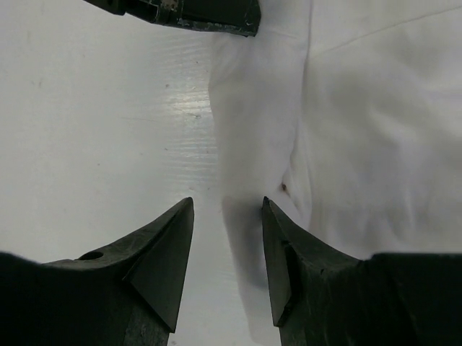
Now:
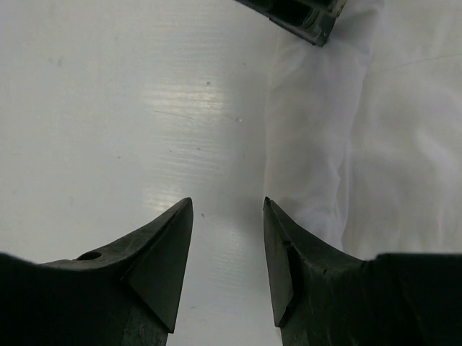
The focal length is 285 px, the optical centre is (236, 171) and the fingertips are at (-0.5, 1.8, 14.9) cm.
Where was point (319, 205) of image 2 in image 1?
[279, 195]
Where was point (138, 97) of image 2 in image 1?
[107, 106]
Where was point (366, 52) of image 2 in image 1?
[300, 34]
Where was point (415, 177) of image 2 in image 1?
[376, 158]
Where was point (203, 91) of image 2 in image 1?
[163, 93]
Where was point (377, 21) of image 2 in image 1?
[308, 1]
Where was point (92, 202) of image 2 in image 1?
[80, 208]
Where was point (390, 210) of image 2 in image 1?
[355, 194]
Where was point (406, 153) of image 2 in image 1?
[364, 134]
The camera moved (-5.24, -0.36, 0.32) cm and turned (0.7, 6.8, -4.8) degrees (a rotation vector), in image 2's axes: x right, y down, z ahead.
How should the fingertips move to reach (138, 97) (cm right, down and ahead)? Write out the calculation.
In image 1: (107, 106)
Lens distortion: small
Corrected for the turn = (107, 106) rotated by (-0.7, -6.8, 4.8) degrees = (71, 93)
Parallax in x = 71 - 138 = -67 px
Pixels from centre = 71 - 236 = -165 px
Depth = (focal length * move right - pixels from centre * move ahead) / parallax = (285 * (-5.24) - (-165) * 0.32) / (-67) = (-1493.4 - (-52.8)) / (-67) = -1440.6 / (-67) = 21.5 cm
Right of the camera = (x - centre x) * depth / focal length = (138 - 236) * 21.5 / 285 = -7.4 cm
Down from the camera = (y - centre y) * depth / focal length = (97 - 171) * 21.5 / 285 = -5.6 cm
From the fingertips = (right, down, depth) - fingertips = (-7.4, -5.6, 21.5) - (-0.5, 1.8, 14.9) = (-6.9, -7.4, 6.6) cm
Would closing now pinch that exact spot? no
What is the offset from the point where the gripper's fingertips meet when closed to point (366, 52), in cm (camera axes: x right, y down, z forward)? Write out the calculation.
In image 1: (300, 34)
Lens distortion: small
Corrected for the turn = (300, 34) rotated by (-0.7, -6.8, 4.8) degrees = (276, 45)
Parallax in x = 276 - 366 = -90 px
Pixels from centre = 276 - 236 = 40 px
Depth = (focal length * move right - pixels from centre * move ahead) / parallax = (285 * (-5.24) - 40 * 0.32) / (-90) = (-1493.4 - 12.8) / (-90) = -1506.2 / (-90) = 16.7 cm
Right of the camera ≈ 7.7 cm
Down from the camera ≈ -7.1 cm
From the fingertips = (right, down, depth) - fingertips = (7.7, -7.1, 16.7) - (-0.5, 1.8, 14.9) = (8.2, -8.9, 1.8) cm
Would closing now pinch that exact spot? no
